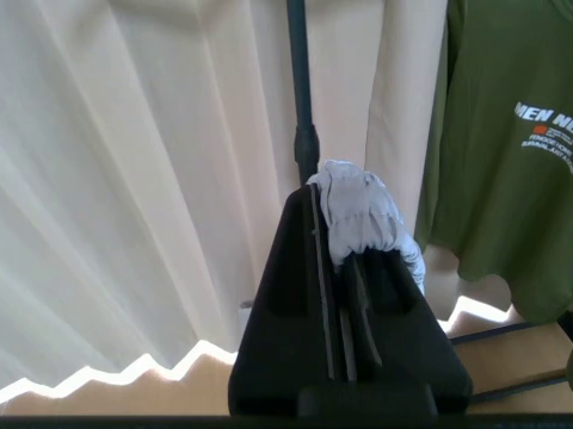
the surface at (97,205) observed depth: 75.0 centimetres
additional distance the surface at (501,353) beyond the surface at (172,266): 18.3 centimetres
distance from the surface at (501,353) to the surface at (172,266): 93.8 centimetres
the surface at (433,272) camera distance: 98.8 centimetres
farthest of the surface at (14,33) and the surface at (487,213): The surface at (487,213)
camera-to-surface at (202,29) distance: 59.9 centimetres
